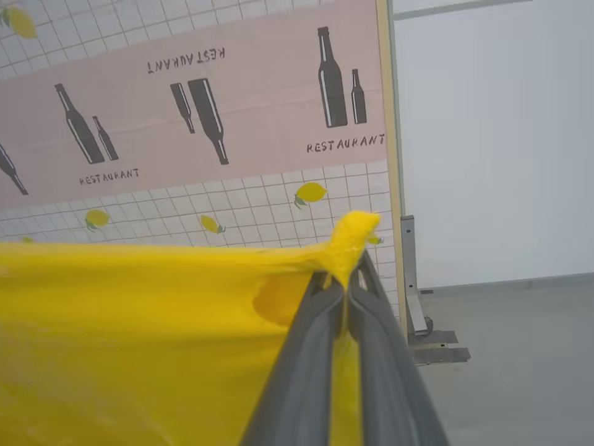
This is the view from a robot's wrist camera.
the spot at (506, 95) distance from lens: 71 cm
the spot at (472, 103) z distance from camera: 73 cm
3D dist the spot at (470, 41) to the spot at (506, 95): 16 cm
spatial distance the spot at (494, 306) to the spot at (472, 103): 68 cm
the spot at (494, 306) range from camera: 98 cm
